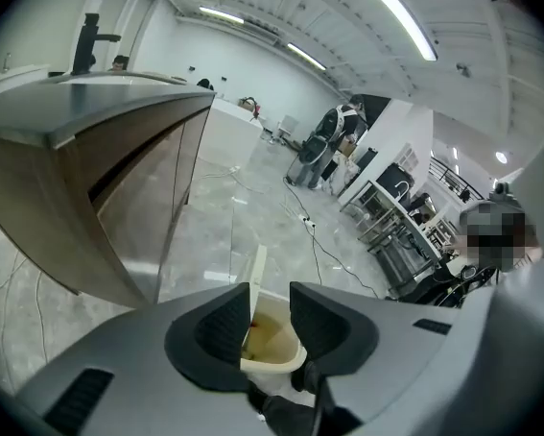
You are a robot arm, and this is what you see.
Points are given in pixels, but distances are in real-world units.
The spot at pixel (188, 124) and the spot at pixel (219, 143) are 1.261 m apart.
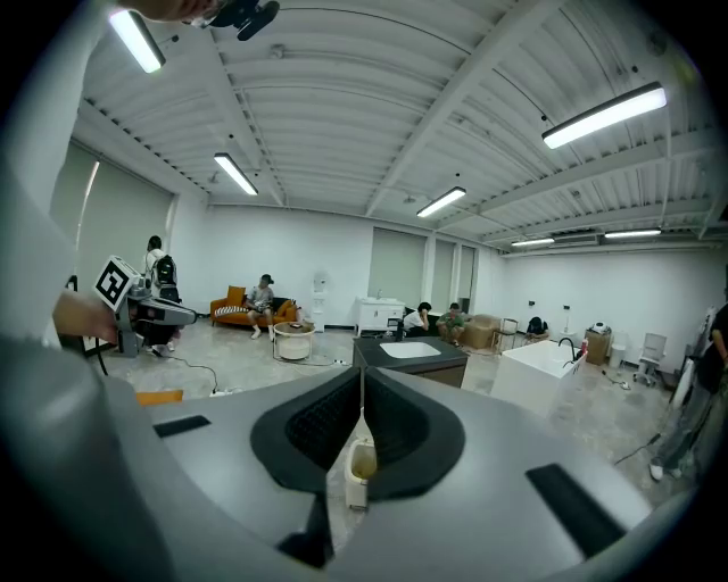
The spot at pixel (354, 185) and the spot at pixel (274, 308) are 2.898 m apart.
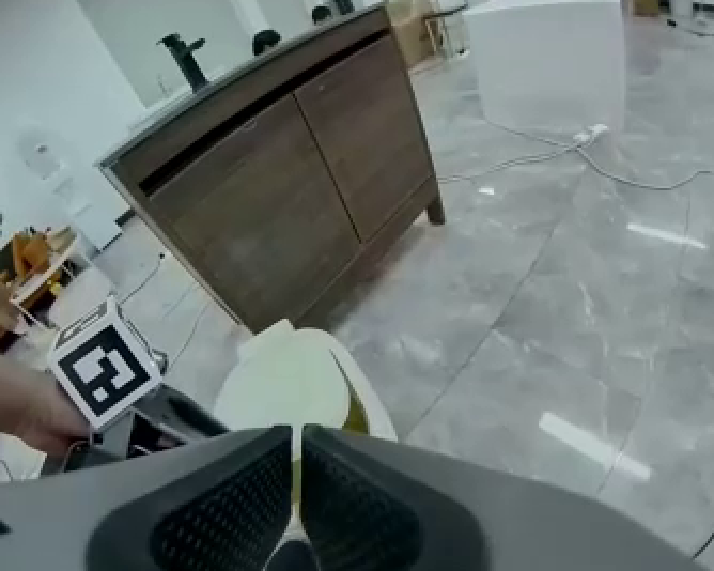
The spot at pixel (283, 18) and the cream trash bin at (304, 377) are 4.446 m apart.
